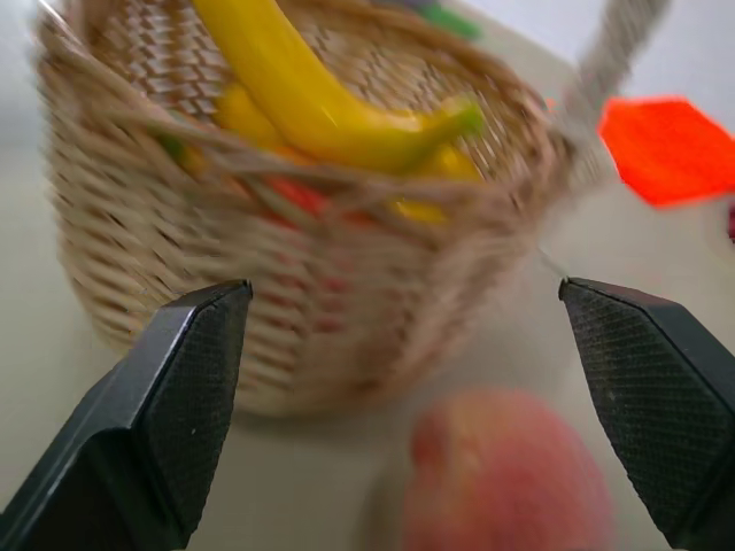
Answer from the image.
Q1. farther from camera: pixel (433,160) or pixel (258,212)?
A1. pixel (433,160)

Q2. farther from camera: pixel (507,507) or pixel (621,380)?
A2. pixel (507,507)

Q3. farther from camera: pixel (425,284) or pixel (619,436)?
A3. pixel (425,284)

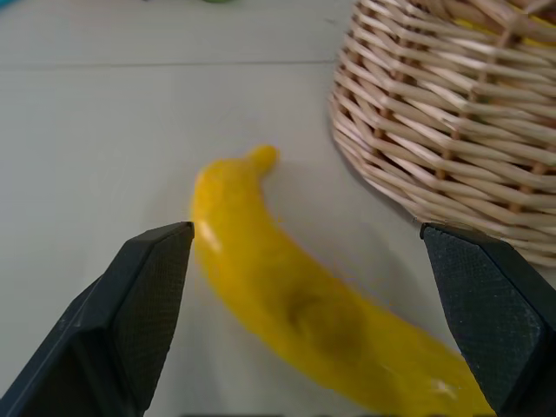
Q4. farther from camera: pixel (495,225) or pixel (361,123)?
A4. pixel (361,123)

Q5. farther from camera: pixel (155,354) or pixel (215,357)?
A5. pixel (215,357)

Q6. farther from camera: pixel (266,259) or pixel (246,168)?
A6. pixel (246,168)

